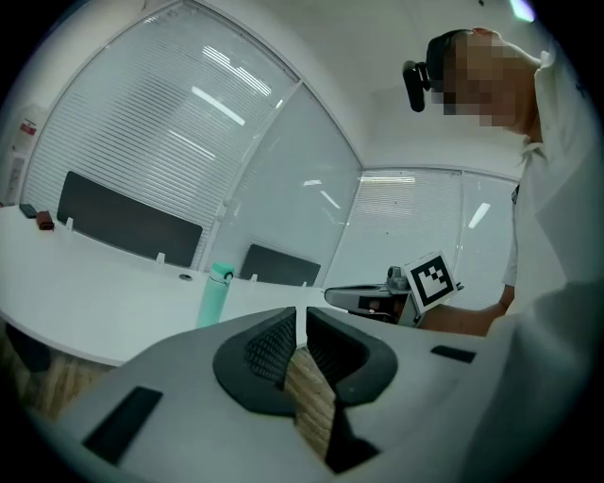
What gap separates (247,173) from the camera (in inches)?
31.17

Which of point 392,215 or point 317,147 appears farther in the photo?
point 392,215

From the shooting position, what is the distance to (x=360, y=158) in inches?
62.75

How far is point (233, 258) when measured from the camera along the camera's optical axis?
84.0 cm

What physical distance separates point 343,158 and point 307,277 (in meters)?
1.317

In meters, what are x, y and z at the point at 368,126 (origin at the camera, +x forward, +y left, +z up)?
(1.607, -0.943, 1.596)

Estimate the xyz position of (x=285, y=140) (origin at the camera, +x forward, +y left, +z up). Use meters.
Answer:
(0.905, 0.119, 0.715)

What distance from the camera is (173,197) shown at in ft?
1.792

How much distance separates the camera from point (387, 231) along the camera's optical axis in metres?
1.317

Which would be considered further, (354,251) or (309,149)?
(354,251)

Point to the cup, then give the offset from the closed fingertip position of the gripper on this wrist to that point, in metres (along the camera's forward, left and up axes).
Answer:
(214,293), offset (0.207, 0.231, -0.087)

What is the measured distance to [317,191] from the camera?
1231mm

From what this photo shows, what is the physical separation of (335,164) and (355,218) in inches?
25.40

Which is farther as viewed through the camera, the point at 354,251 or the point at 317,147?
the point at 354,251

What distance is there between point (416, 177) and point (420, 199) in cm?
27.9

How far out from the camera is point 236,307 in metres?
0.548

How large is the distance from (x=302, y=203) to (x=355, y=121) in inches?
52.73

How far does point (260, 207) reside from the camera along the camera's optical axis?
0.899 meters
